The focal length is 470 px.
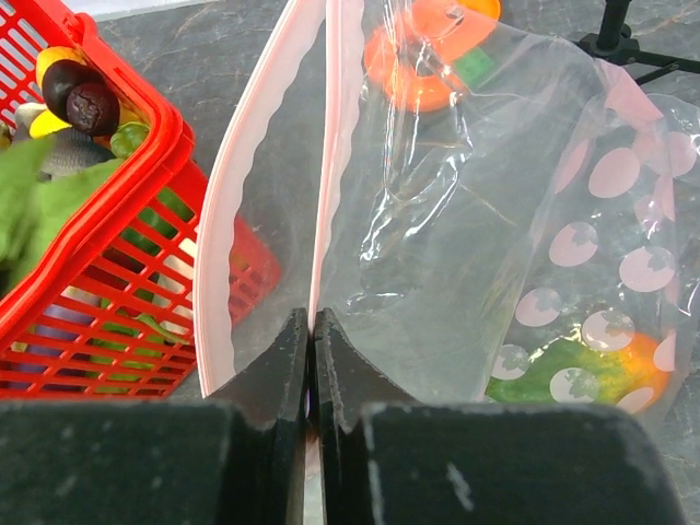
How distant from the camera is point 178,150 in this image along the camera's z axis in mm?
248

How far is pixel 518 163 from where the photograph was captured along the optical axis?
29.2 cm

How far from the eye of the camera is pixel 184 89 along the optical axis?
23.98 inches

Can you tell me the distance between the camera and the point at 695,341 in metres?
0.348

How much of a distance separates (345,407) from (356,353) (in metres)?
0.030

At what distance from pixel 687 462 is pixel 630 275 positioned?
5.11 inches

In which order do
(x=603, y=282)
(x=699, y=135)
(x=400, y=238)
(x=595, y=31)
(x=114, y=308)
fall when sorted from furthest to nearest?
(x=595, y=31)
(x=699, y=135)
(x=603, y=282)
(x=114, y=308)
(x=400, y=238)

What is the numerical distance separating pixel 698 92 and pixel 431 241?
0.303m

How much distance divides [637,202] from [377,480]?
34.1 cm

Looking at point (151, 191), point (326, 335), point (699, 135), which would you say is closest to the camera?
point (326, 335)

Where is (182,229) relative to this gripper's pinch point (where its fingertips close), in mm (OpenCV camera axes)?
(-97, -39, 150)

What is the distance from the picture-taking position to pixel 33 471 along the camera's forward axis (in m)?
0.030

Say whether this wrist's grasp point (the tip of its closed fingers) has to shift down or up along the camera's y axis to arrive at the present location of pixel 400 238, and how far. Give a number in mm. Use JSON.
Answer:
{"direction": "up", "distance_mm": 31}

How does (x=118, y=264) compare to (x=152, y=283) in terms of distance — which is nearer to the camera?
(x=118, y=264)

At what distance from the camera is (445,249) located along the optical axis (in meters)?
0.287

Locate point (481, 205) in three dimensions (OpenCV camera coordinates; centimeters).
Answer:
(7.9, -3.5, 29.1)

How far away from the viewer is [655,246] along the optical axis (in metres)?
0.320

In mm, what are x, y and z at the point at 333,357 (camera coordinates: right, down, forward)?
(-4, 20, 101)

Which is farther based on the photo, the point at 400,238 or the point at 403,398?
the point at 400,238

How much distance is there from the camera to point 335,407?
0.074 metres

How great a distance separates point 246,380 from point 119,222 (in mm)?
194

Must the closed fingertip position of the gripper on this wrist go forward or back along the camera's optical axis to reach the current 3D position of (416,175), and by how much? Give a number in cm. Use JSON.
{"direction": "forward", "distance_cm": 12.7}

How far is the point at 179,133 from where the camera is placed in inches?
9.52

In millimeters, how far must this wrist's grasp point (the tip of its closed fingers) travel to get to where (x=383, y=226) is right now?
131

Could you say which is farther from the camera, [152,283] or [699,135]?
[699,135]

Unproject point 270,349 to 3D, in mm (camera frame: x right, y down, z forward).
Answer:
(-18, 20, 106)

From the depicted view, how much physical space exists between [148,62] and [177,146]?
1.649 ft
